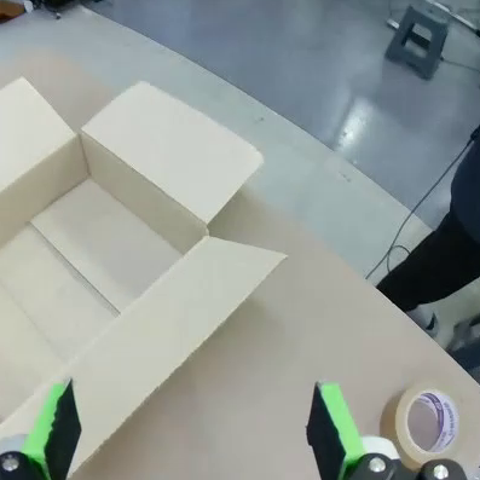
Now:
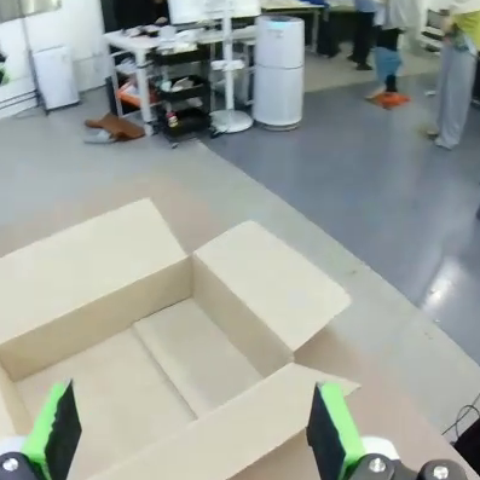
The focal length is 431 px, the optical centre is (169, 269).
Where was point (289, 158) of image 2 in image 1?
[181, 12]
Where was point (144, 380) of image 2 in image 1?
[54, 280]
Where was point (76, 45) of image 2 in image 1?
out of view
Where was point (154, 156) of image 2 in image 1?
[37, 31]
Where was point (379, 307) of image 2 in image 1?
[292, 153]
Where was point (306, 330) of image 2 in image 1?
[219, 199]
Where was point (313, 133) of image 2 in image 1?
out of view
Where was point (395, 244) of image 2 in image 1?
[302, 88]
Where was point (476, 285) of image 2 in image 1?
[392, 125]
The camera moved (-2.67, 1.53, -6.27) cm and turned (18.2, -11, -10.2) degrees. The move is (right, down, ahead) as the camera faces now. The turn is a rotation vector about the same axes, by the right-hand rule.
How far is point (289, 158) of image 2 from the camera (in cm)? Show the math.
Same point in image 1: (181, 12)
Lens distortion: too large to triangulate
Estimated depth: about 286.9 cm
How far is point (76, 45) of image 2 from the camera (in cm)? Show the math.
Same point in image 1: out of view, so can't triangulate
Estimated depth: about 370.8 cm
